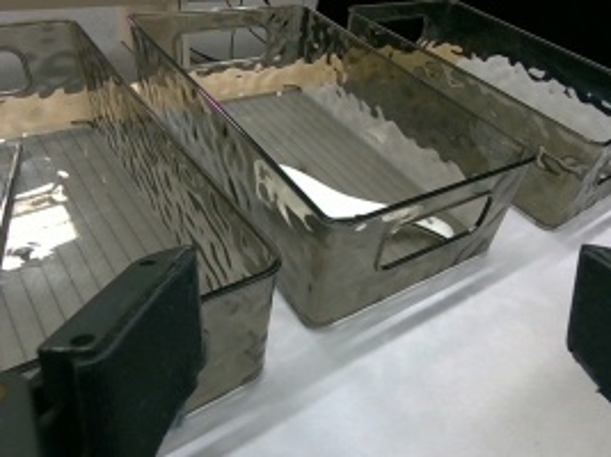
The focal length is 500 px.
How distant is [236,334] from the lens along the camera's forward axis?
0.661 ft

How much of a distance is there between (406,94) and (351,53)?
2.76 inches

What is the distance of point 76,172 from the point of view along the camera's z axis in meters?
0.340

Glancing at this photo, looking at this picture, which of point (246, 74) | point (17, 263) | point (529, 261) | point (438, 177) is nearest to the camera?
point (17, 263)

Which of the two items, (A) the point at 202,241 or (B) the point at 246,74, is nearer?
(A) the point at 202,241

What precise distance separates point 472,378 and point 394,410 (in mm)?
49

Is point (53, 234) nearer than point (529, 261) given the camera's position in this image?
Yes

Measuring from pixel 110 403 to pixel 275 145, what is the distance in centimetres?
34.3

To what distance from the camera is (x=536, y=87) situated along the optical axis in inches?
18.87

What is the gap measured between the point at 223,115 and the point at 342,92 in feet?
0.591

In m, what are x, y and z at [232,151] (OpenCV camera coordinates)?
(-0.040, -0.042, 0.279)

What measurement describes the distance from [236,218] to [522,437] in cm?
17.0

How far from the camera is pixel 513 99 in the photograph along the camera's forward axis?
34.6cm

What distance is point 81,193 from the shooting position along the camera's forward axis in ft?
1.066

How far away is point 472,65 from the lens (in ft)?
1.744

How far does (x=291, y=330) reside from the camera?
0.263 m

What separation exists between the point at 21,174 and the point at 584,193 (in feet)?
1.257

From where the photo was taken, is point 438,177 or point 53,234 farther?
point 438,177

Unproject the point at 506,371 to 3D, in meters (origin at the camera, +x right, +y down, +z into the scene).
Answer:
(0.108, 0.077, 0.257)

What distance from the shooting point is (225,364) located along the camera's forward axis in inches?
8.29

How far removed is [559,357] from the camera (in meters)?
0.267

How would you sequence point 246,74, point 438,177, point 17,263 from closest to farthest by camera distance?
1. point 17,263
2. point 438,177
3. point 246,74

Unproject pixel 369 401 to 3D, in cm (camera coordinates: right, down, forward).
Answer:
(3.1, 8.3, 23.6)
